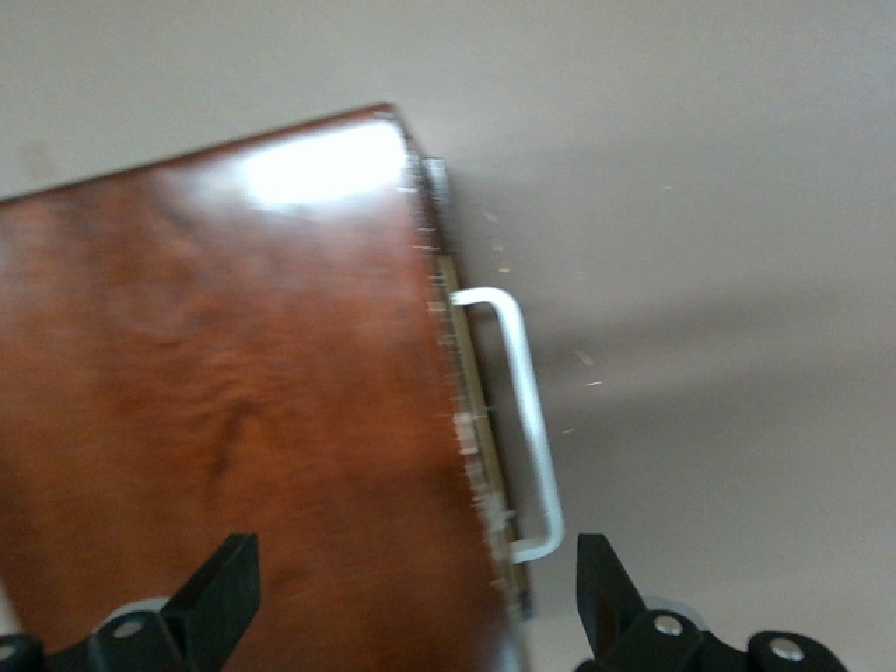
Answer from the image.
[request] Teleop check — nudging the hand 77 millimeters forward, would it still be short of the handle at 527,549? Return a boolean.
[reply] true
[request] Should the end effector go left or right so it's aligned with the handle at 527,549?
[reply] right
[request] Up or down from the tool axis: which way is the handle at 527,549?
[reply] down
